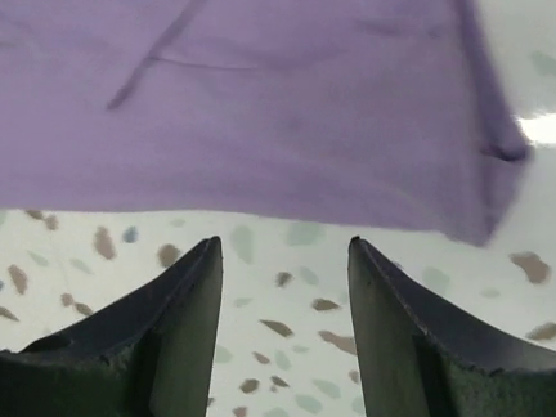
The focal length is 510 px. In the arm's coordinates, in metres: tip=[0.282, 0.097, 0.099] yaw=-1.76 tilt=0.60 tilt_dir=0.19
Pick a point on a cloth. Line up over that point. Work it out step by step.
Cloth: pixel (130, 40)
Spot straight below the gripper: (334, 167)
Offset right in the picture ≈ -0.096 m
Offset up in the picture ≈ 0.056 m
Picture right, in the arm's axes = (cos(yaw), sin(yaw)) = (cos(-1.76), sin(-1.76)) = (-0.188, -0.982)
Picture up, in the arm's axes = (-sin(yaw), cos(yaw)) = (0.982, -0.188)
Move = offset right · picture right + offset up · picture up = -0.096 · (-0.188, -0.982) + 0.056 · (0.982, -0.188) = (0.073, 0.084) m
Target = tip + move = (0.282, 0.097) + (0.073, 0.084) = (0.355, 0.181) m
Distance to move = √(0.073² + 0.084²) = 0.111 m
Already lined up (within 0.02 m)? 0.111 ≥ 0.02, so no
